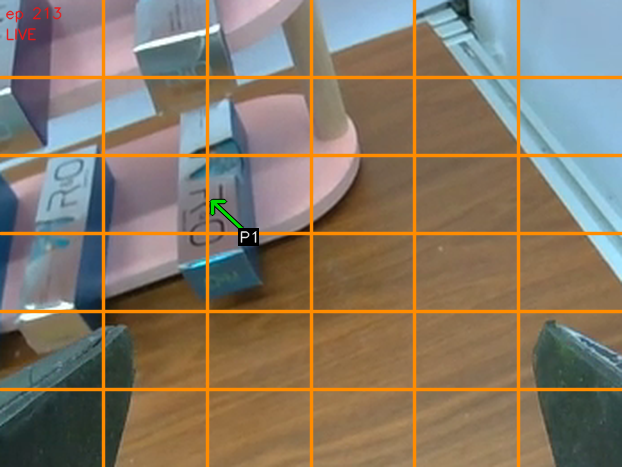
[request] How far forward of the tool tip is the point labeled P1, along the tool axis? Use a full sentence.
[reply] For the fingertips to be even with the point labeled P1, the arm must advance 11.3 inches.
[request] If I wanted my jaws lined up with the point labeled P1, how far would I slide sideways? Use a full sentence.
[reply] Compared with the fingertips, the point labeled P1 sits off to the side by 3.7 inches left.
